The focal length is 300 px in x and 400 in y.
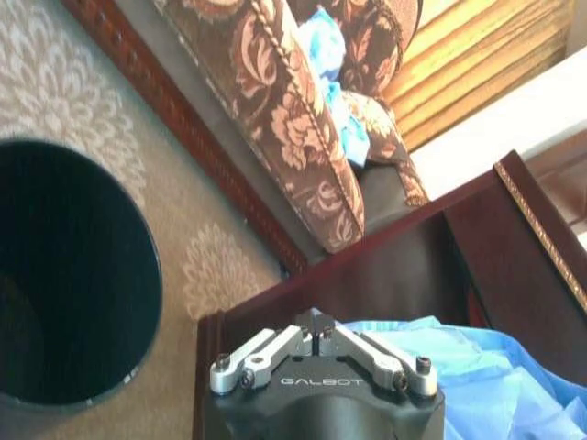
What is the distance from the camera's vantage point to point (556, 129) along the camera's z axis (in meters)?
2.104

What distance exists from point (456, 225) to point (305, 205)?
0.482 m

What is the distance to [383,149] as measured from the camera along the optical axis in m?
1.301

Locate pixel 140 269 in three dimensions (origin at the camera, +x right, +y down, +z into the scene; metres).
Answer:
(-0.218, 0.049, 0.413)

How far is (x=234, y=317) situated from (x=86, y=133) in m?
0.474

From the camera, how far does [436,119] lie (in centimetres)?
310.2

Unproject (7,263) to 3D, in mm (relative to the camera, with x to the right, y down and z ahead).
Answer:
(-398, 43, 407)

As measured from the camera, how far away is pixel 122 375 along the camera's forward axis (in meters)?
0.356

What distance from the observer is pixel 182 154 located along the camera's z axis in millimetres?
963

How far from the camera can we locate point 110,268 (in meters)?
0.428

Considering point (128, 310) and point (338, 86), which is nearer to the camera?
point (128, 310)

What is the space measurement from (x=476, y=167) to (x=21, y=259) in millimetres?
2620

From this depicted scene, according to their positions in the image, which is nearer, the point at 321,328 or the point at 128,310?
the point at 321,328

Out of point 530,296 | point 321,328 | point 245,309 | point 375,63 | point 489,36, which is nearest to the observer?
point 321,328

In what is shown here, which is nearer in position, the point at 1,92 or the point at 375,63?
the point at 1,92

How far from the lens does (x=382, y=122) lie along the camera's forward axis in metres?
1.360

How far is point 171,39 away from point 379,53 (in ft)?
3.713

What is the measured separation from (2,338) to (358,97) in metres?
1.358

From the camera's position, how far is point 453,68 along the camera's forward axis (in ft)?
8.936

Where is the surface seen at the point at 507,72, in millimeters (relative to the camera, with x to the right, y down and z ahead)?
(2015, -1073, 2840)

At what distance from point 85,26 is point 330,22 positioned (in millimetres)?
839

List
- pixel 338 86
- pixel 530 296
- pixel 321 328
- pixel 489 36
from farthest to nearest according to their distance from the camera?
1. pixel 489 36
2. pixel 338 86
3. pixel 530 296
4. pixel 321 328

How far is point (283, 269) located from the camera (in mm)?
1385
